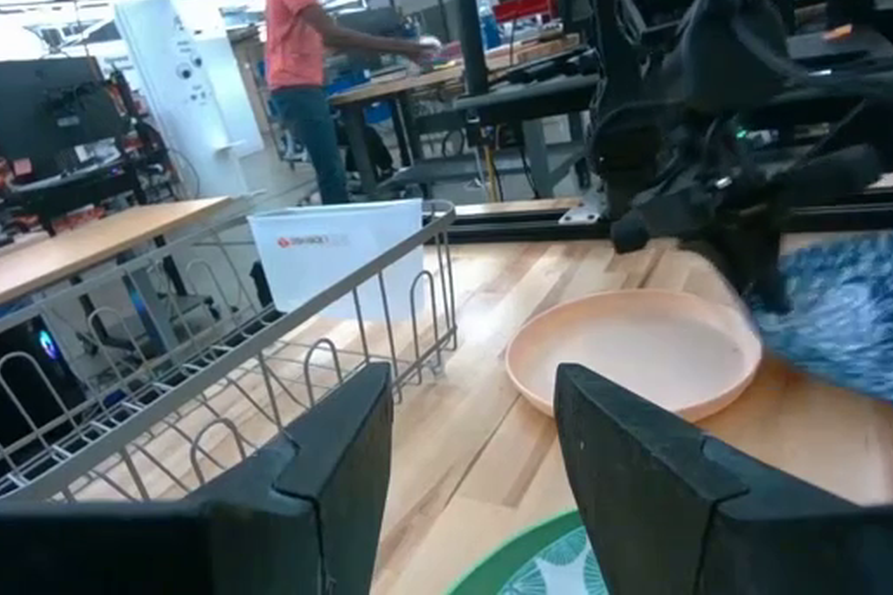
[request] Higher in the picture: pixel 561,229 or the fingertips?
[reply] Pixel 561,229
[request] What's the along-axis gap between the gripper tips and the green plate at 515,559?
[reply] Approx. 10.8 cm
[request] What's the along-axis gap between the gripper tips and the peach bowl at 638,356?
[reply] Approx. 31.3 cm
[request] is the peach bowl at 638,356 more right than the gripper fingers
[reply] Yes
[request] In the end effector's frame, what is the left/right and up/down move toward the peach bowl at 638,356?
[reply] 16.3 cm right, 15.2 cm down
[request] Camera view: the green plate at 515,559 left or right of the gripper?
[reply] Right
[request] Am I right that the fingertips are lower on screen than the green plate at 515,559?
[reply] No
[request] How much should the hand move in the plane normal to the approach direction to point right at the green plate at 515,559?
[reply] 3.2 cm right, 15.4 cm down
